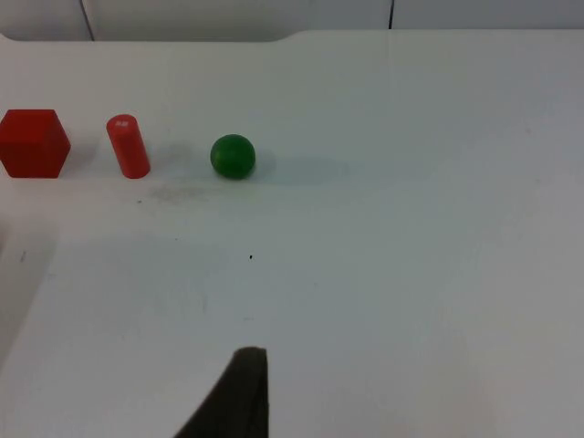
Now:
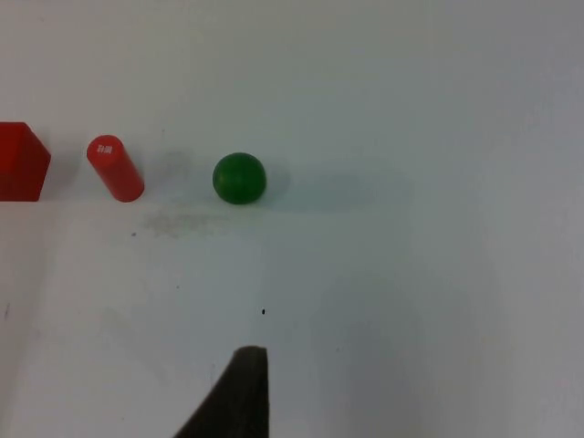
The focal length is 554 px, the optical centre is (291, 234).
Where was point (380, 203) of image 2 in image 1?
[352, 179]
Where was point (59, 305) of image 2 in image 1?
[71, 253]
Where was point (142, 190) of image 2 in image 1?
[148, 170]
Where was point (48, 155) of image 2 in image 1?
[69, 144]
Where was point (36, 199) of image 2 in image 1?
[57, 176]
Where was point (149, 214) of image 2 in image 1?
[153, 188]
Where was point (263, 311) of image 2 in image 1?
[250, 257]
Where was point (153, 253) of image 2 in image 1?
[156, 215]
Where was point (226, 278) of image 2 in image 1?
[220, 233]
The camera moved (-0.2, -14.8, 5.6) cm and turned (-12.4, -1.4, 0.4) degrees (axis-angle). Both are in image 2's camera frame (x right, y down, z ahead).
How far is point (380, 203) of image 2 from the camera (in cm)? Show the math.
Same point in image 1: (352, 179)
Lens distortion: small
Without the rotation = (352, 179) rotated by (12.4, 1.4, -0.4) degrees = (368, 52)
Shift in y = 52 − 203 = -151 px
Pixels from centre = 52 − 234 = -182 px
Depth = (focal length × move down − pixels from centre × move ahead) / shift = (554 × (-14.8) − (-182) × 5.6) / (-151) = (-8199.2 − (-1019.2)) / (-151) = -7180 / (-151) = 47.5 cm
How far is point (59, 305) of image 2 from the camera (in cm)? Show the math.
Same point in image 1: (71, 253)
Lens distortion: small
Without the rotation = (71, 253) rotated by (12.4, 1.4, -0.4) degrees = (83, 134)
Shift in y = 134 − 305 = -171 px
Pixels from centre = 134 − 234 = -100 px
Depth = (focal length × move down − pixels from centre × move ahead) / shift = (554 × (-14.8) − (-100) × 5.6) / (-171) = (-8199.2 − (-560)) / (-171) = -7639.2 / (-171) = 44.7 cm
